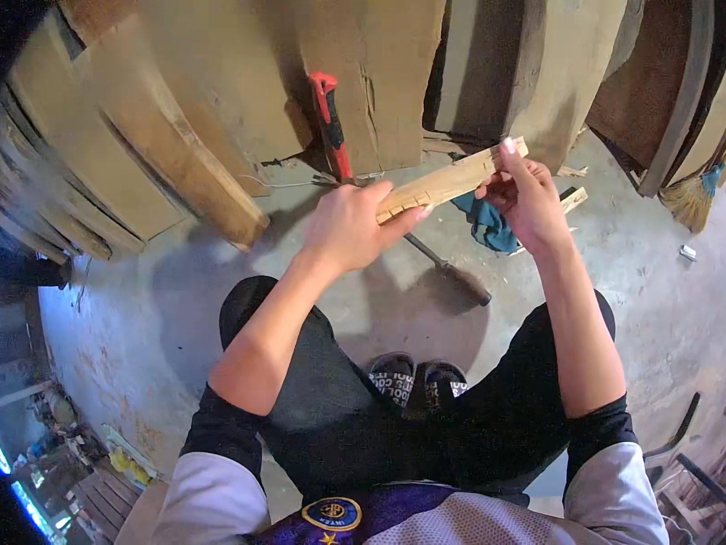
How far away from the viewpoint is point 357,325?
69.4 cm

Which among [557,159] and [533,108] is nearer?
[533,108]

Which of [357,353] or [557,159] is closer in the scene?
[557,159]

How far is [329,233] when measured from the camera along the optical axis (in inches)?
11.01

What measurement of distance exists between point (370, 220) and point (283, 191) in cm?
51.8

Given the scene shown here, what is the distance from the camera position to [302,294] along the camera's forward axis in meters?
0.287

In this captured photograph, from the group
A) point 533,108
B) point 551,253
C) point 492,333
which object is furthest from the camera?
point 492,333

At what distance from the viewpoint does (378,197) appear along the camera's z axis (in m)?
0.280

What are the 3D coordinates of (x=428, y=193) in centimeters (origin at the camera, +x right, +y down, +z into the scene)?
(6.7, -8.2, 27.6)

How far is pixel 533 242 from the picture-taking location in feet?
0.833

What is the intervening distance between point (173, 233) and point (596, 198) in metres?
1.316

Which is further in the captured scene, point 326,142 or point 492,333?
point 492,333

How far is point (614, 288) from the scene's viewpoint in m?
0.553

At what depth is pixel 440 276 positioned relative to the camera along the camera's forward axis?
64.8cm

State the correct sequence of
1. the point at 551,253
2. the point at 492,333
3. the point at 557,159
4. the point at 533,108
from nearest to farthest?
1. the point at 551,253
2. the point at 533,108
3. the point at 557,159
4. the point at 492,333

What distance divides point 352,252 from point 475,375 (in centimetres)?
54.1

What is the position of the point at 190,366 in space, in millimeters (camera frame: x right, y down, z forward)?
(-618, 324, 813)

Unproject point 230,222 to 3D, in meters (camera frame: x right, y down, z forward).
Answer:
(-0.305, -0.114, 0.586)

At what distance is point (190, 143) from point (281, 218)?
0.365 m

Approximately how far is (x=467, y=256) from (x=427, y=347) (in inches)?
9.60

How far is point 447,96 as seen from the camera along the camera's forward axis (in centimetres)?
49.3

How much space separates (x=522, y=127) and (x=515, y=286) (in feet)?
1.248

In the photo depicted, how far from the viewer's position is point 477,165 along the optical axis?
253mm
